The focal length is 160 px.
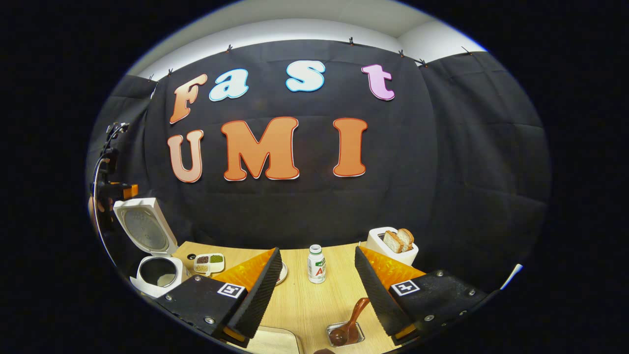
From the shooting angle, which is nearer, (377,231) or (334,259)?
(377,231)

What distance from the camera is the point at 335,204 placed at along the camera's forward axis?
736 millimetres

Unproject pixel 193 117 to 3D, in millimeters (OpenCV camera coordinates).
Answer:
(-639, -371, 564)

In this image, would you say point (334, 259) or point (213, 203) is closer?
point (334, 259)

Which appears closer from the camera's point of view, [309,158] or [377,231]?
[377,231]

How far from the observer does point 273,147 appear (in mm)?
655

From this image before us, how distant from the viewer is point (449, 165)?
24.61 inches

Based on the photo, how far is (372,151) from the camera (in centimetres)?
70.0

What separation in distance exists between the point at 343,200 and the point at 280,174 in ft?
1.058

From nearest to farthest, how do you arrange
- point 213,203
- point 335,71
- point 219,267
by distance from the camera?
point 219,267 < point 335,71 < point 213,203

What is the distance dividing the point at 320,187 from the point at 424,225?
0.735 meters

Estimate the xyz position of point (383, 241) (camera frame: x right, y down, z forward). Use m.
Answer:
(0.243, 0.252, 0.496)

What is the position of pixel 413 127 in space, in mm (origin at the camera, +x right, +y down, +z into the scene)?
(527, -326, 689)

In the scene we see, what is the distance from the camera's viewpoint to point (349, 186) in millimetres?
725

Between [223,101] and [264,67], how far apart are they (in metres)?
0.284

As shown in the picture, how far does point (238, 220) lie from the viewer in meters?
0.716

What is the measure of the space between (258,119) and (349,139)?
1.397ft

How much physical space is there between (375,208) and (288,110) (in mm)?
690

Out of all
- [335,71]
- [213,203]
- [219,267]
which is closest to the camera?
[219,267]

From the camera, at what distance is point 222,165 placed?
64.8cm

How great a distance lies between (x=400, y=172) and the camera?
73.4 cm

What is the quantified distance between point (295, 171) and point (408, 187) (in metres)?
0.605

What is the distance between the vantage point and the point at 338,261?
59.2cm
